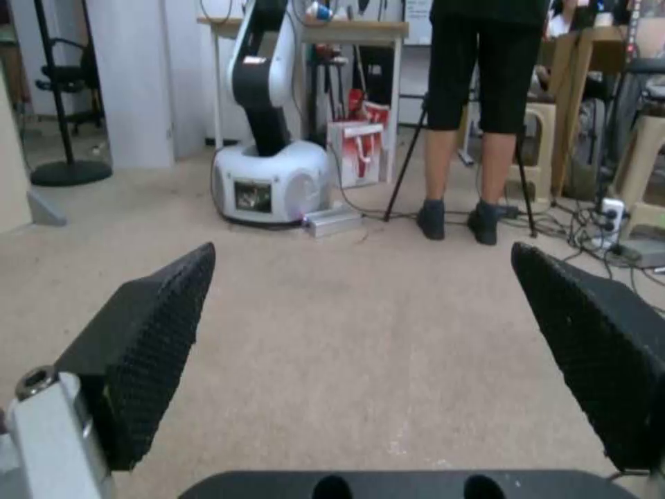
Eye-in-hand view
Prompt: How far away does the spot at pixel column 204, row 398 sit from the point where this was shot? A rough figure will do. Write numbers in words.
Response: seven hundred twenty-six millimetres

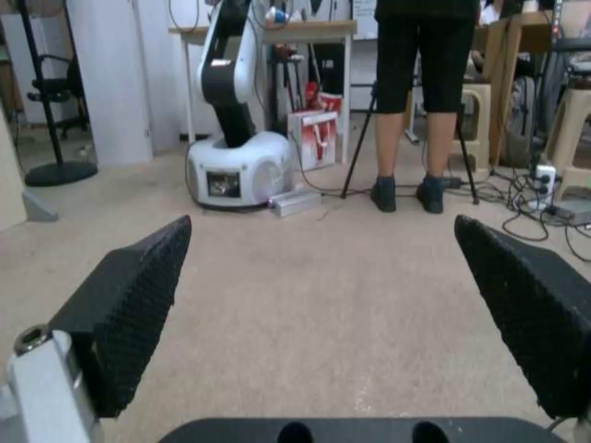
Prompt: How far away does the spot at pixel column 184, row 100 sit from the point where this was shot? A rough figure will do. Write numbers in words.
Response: two thousand six hundred twenty-five millimetres

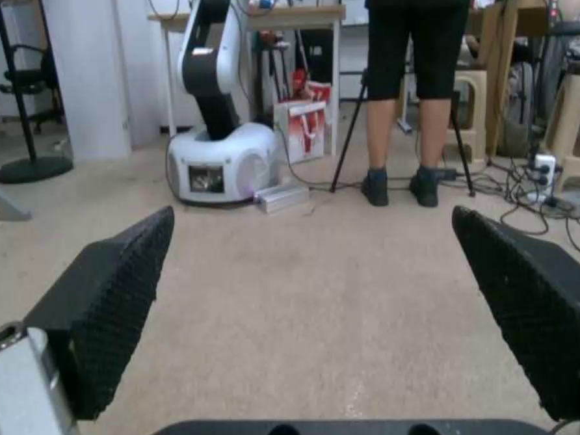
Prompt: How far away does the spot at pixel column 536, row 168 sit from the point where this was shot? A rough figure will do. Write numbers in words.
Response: one thousand four hundred seventy-four millimetres

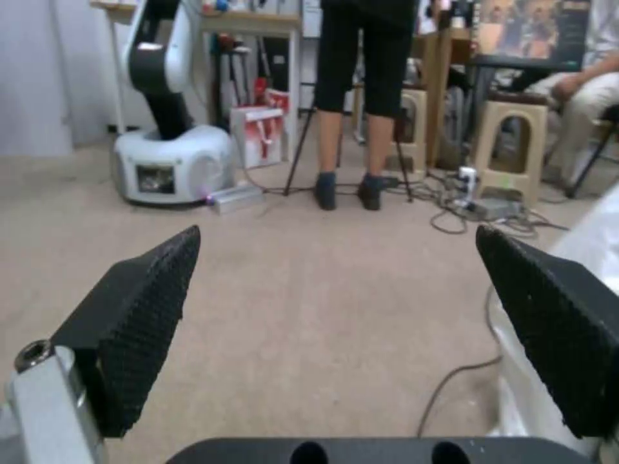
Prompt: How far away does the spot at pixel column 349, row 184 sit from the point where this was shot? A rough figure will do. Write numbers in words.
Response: one thousand seven hundred seventy-one millimetres

